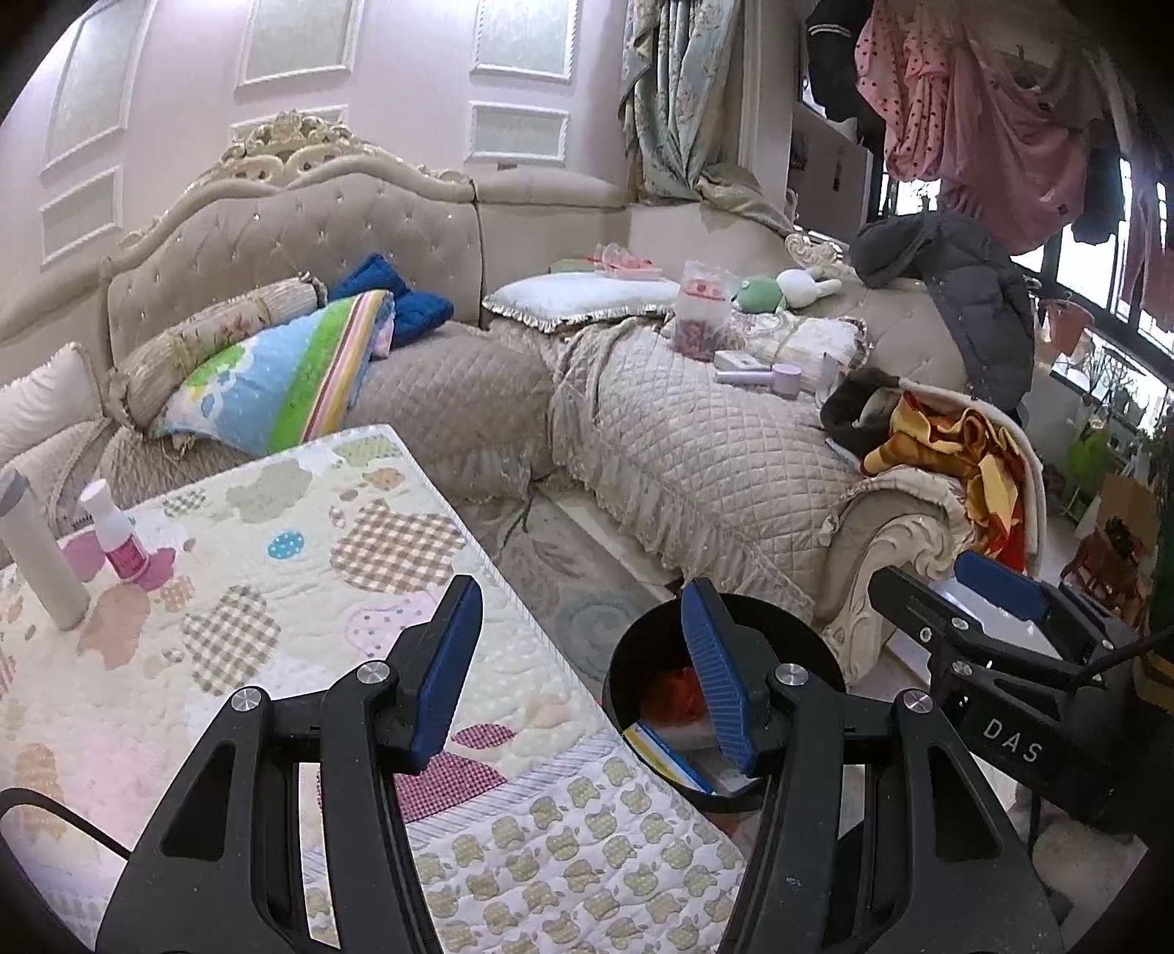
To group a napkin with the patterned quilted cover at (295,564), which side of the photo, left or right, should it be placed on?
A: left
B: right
A
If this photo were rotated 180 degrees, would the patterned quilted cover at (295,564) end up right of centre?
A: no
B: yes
B
